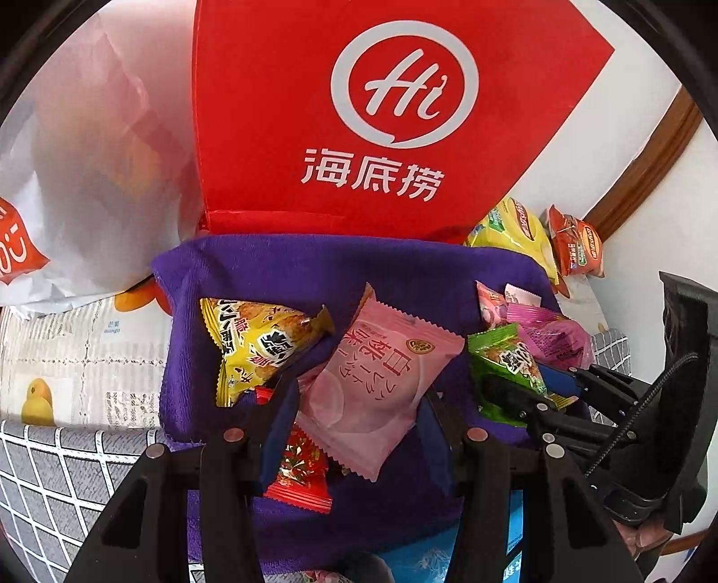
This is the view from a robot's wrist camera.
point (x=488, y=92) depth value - 10.8 cm
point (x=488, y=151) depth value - 14.8 cm
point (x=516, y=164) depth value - 15.7 cm
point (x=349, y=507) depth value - 13.9 cm
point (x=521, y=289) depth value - 24.9 cm
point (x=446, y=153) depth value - 15.1 cm
